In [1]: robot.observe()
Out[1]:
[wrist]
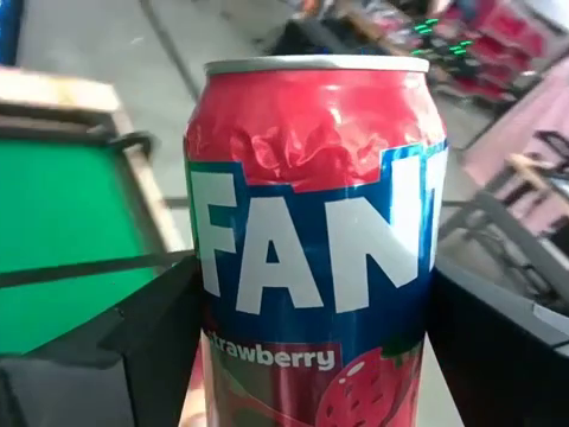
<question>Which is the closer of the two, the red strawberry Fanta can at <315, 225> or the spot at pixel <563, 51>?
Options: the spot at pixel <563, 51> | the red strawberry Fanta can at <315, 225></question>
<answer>the red strawberry Fanta can at <315, 225></answer>
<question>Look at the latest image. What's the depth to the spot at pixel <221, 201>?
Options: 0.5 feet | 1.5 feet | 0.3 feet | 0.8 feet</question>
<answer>0.3 feet</answer>
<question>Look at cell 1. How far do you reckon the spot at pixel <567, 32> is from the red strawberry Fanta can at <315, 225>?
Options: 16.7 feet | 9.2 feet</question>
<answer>16.7 feet</answer>
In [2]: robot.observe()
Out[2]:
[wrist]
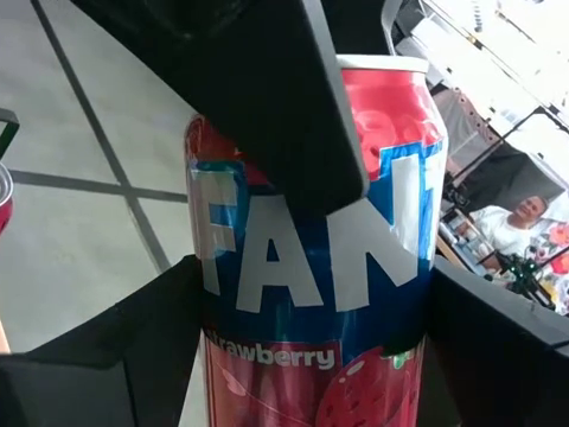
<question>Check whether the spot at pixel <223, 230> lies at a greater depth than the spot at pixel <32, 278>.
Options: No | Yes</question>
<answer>No</answer>
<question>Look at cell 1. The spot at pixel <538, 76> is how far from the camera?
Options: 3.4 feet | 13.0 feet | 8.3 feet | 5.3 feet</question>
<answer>13.0 feet</answer>
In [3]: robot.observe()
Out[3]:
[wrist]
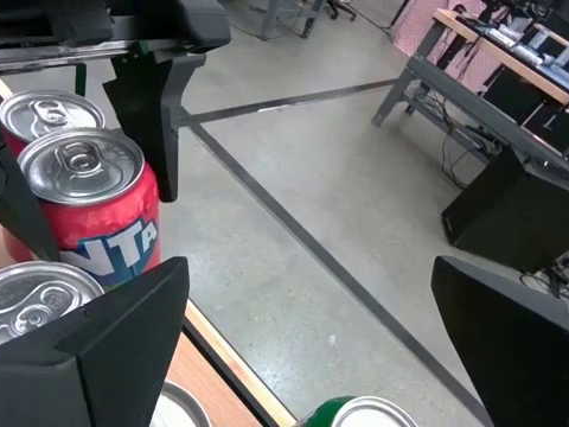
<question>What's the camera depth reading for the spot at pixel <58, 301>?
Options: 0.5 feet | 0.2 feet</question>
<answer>0.5 feet</answer>
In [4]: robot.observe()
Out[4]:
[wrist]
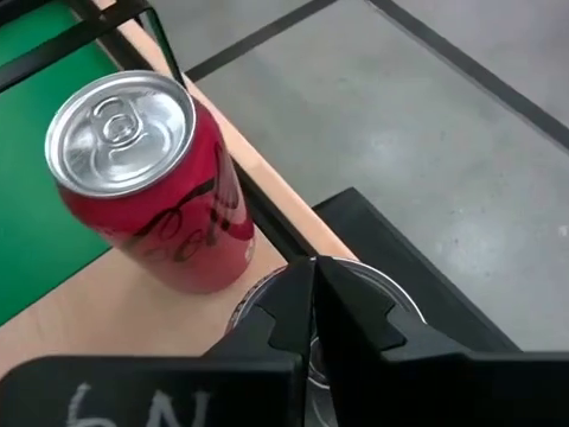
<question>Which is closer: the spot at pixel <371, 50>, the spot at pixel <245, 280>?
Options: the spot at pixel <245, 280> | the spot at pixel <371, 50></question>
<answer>the spot at pixel <245, 280></answer>
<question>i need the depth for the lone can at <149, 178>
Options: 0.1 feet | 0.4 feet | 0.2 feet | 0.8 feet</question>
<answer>0.4 feet</answer>
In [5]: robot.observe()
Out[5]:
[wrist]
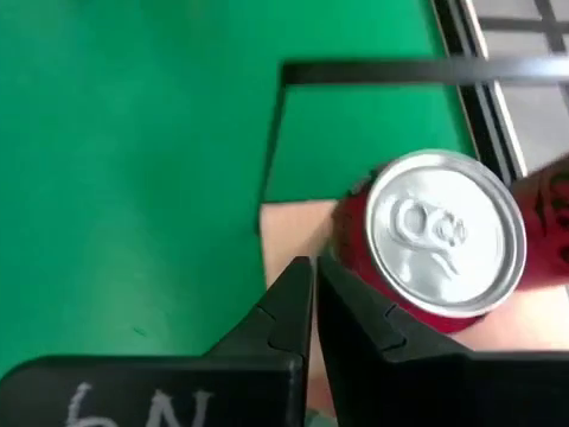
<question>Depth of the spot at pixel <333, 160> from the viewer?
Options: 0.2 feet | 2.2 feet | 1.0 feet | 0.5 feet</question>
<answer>1.0 feet</answer>
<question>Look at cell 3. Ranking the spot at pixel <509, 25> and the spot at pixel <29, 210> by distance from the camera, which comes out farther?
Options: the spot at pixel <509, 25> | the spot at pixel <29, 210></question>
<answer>the spot at pixel <509, 25></answer>
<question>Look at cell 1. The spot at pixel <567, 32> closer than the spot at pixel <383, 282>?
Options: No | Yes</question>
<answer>No</answer>
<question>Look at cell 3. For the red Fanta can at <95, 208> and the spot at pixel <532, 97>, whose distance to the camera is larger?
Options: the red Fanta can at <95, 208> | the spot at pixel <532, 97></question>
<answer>the spot at pixel <532, 97></answer>
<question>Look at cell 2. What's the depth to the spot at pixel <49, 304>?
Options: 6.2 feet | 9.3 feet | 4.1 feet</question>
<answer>4.1 feet</answer>
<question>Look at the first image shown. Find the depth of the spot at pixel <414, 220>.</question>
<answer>0.3 feet</answer>
